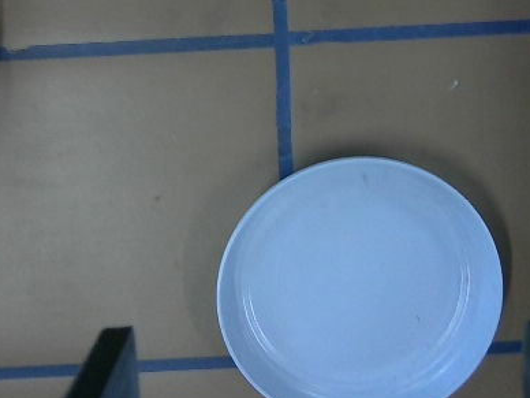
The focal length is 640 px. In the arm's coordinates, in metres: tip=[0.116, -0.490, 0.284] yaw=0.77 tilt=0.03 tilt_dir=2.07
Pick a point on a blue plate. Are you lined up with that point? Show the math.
Blue plate: pixel (362, 283)
Where the gripper would land: (294, 154)
Error right in the picture ≈ 0.047 m
Error up in the picture ≈ -0.098 m
Picture right, in the arm's axes = (cos(yaw), sin(yaw)) = (cos(0.77), sin(0.77)) = (0.718, 0.696)
Picture up, in the arm's axes = (-sin(yaw), cos(yaw)) = (-0.696, 0.718)
Move = error right × picture right + error up × picture up = 0.047 × (0.718, 0.696) + (-0.098) × (-0.696, 0.718) = (0.102, -0.038) m
Target = tip + move = (0.116, -0.490) + (0.102, -0.038) = (0.218, -0.528) m
Length of the move = √(0.102² + (-0.038)²) = 0.109 m
Lined up (within 0.02 m)? 0.109 ≥ 0.02, so no
